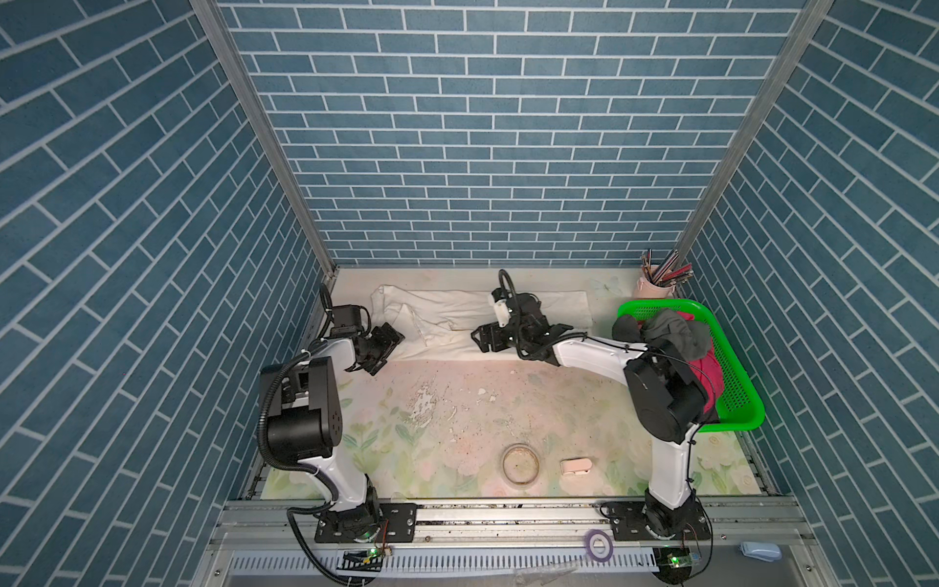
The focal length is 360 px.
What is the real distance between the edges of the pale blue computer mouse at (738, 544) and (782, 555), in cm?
7.0
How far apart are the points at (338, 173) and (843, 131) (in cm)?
113.1
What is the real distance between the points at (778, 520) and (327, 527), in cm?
95.8
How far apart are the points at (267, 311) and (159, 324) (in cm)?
30.6
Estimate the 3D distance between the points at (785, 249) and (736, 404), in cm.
37.9
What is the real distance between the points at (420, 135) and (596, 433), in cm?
86.8
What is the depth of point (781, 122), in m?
0.819
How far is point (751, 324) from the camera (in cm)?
90.1
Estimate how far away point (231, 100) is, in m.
0.810
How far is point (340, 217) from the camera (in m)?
1.116
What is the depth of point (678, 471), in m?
0.588
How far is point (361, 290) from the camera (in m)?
1.158
